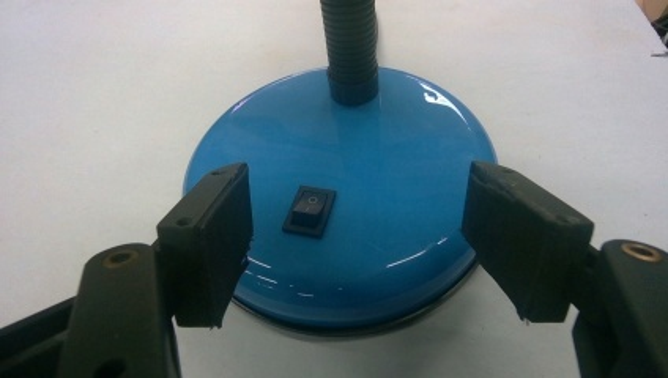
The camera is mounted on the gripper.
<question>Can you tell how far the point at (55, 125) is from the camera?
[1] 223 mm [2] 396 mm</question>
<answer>1</answer>
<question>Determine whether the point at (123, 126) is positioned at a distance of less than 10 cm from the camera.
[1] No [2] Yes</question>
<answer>1</answer>
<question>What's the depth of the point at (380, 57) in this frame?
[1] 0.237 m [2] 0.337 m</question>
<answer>1</answer>
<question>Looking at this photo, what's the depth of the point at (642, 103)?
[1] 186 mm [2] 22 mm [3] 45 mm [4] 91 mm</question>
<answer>1</answer>
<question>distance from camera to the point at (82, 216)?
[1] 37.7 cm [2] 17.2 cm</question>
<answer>2</answer>
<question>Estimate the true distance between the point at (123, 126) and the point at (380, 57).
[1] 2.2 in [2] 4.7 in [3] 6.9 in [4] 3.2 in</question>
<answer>3</answer>
